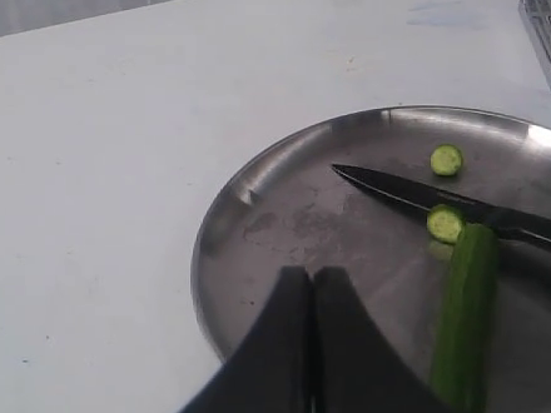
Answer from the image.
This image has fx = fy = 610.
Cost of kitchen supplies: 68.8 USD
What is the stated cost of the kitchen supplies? The stated cost of the kitchen supplies is 68.8 USD.
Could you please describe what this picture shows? The picture shows a cut cucumber, two slices of it and a dark knife on a round metal tray, with a dark gripper at the bottom edge.
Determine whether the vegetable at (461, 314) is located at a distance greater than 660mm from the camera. No.
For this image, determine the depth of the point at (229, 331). It's roughly 311mm from the lens.
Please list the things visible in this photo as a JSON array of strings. ["round metal tray", "knife with a black blade", "cucumber", "two cut cucumber slices", "dark gripper", "pale surface"]
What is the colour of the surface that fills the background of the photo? The surface is white or very pale in colour.
